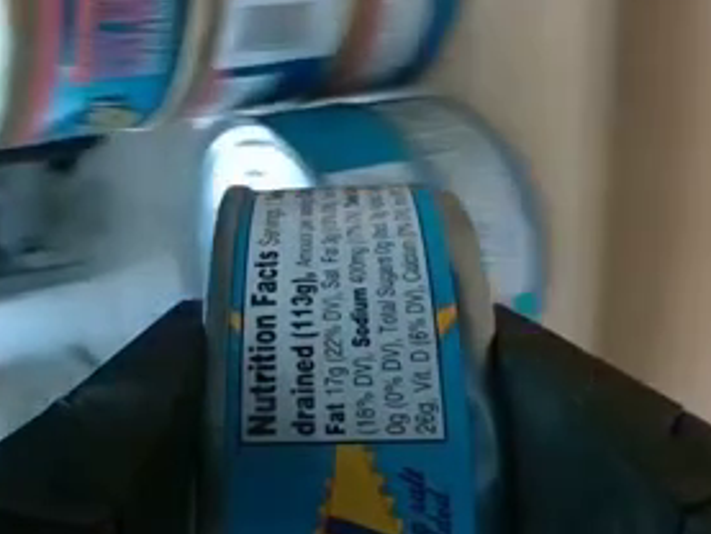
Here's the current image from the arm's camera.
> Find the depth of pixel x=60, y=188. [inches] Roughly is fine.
about 125 in
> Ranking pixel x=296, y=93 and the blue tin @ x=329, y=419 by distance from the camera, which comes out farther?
pixel x=296, y=93
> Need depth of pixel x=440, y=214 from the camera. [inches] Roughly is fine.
about 4 in
